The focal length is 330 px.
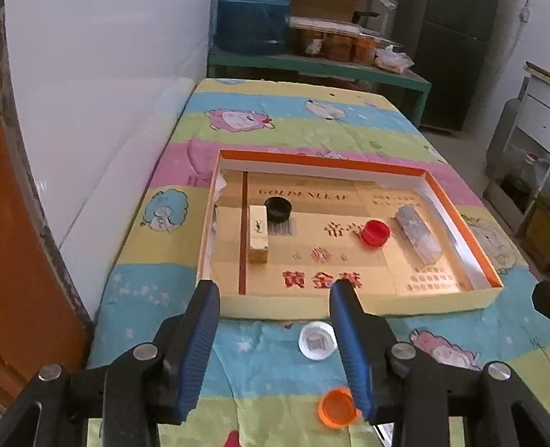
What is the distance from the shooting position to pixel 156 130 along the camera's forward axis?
0.43 m

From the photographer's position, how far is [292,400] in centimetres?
21.4

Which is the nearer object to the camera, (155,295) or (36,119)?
(36,119)

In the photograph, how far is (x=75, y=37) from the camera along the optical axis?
6.67 inches

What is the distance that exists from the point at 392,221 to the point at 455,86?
212.8 centimetres

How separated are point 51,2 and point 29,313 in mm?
188

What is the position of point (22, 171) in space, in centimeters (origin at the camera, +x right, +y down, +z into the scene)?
(-14.2, -2.7, 14.4)

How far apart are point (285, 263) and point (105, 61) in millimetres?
248

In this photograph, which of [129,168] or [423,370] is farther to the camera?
[129,168]

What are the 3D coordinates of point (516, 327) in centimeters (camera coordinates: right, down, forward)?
(25.9, 11.7, 27.4)

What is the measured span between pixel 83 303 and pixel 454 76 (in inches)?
94.65

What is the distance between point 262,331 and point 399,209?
8.85 inches

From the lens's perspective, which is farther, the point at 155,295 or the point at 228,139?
the point at 228,139

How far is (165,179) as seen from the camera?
0.40 metres

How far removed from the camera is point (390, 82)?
103.9 cm

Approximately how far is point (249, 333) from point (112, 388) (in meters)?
0.19

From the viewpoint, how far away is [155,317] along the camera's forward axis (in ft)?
0.83

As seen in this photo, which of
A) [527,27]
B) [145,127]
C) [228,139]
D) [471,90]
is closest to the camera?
[145,127]

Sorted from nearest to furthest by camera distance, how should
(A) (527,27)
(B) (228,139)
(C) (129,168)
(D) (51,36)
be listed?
1. (D) (51,36)
2. (C) (129,168)
3. (B) (228,139)
4. (A) (527,27)

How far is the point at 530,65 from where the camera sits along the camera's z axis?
3.325 ft

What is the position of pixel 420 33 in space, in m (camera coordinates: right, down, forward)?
(0.916, -1.174, 1.665)

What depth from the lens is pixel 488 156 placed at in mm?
1683

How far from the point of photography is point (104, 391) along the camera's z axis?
0.06 metres
